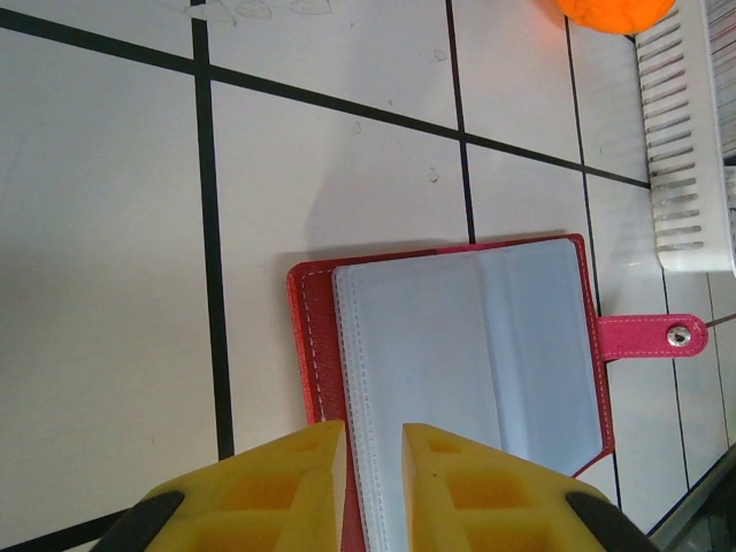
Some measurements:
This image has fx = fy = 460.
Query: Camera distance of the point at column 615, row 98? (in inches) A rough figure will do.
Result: 11
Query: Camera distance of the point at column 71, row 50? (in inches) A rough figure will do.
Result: 4
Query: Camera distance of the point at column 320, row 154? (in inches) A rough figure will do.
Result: 5
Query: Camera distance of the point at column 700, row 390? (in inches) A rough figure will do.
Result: 13
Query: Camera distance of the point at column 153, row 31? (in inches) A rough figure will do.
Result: 4
